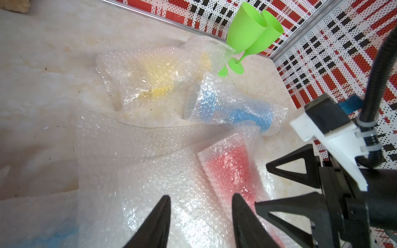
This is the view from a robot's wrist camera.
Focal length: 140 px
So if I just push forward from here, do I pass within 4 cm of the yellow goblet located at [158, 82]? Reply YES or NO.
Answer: NO
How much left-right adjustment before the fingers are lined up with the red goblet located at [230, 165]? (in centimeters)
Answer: right 5.5
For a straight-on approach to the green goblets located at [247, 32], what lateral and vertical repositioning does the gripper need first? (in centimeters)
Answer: right 11.4 / up 11.9
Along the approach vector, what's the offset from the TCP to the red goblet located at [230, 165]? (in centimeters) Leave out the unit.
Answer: 13.9
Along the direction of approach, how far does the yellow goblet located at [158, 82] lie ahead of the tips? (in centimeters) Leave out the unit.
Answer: 17.7
